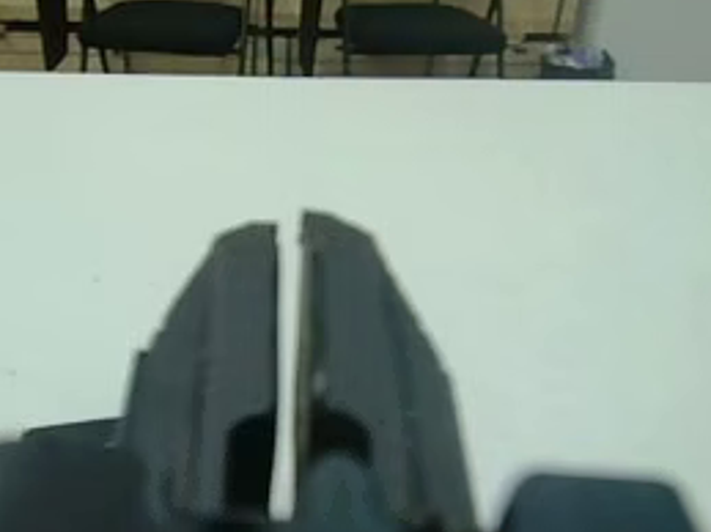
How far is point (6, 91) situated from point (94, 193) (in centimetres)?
21.1

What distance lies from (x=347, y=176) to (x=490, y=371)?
193 mm

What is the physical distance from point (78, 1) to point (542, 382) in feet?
8.599

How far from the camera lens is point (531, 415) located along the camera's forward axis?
27.3cm

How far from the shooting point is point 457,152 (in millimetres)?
504

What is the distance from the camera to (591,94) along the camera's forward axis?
2.095 ft

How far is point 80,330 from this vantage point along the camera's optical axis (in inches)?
11.88

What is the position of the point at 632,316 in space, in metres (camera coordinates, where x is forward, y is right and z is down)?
(0.337, 0.110, 0.021)

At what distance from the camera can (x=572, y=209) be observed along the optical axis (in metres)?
0.432

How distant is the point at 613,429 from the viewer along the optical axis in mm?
270

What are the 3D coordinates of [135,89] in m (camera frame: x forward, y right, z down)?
(0.595, -0.163, -0.131)

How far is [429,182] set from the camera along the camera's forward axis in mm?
456

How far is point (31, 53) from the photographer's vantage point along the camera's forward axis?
2.650 meters

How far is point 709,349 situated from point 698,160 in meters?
0.228

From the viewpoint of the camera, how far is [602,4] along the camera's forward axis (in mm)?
2685

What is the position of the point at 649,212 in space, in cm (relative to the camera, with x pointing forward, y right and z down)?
(43.3, 14.9, -2.7)

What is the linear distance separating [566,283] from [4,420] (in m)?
0.235
